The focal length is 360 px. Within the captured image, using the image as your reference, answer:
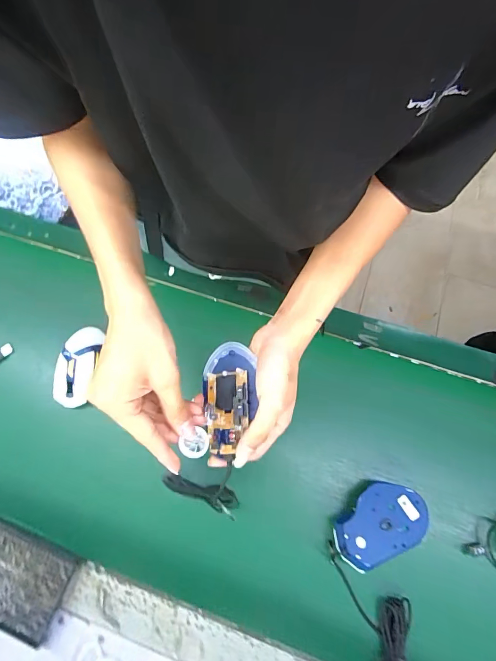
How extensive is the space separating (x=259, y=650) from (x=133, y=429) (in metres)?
0.353

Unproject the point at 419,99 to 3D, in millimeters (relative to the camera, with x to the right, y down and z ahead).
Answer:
(99, -133, 200)

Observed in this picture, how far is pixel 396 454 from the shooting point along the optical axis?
52.6 cm

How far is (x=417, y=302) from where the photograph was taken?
137.0 centimetres

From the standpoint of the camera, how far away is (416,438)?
54.0 cm

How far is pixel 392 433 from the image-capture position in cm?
53.9

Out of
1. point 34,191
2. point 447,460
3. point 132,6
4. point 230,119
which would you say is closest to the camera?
point 132,6

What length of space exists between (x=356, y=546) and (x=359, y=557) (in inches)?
0.42

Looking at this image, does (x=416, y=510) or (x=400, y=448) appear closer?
(x=416, y=510)

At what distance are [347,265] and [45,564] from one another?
0.510 m

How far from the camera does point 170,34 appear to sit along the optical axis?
17.4cm

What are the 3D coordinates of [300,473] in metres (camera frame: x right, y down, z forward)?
(0.074, 0.200, 0.513)

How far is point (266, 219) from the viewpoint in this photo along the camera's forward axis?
0.303 metres

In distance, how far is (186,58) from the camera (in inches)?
7.26

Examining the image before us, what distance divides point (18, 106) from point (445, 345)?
2.048ft

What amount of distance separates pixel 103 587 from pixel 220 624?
0.494 ft

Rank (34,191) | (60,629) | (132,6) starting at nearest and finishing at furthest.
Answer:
(132,6)
(60,629)
(34,191)

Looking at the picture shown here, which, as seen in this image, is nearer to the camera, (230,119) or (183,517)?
(230,119)

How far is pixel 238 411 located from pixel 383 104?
0.274 metres

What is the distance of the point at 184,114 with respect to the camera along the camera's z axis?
216 mm

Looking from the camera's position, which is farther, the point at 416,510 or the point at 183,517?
the point at 183,517

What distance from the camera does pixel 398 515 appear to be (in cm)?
45.4

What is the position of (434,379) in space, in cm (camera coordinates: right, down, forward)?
(29.2, 7.5, 56.4)
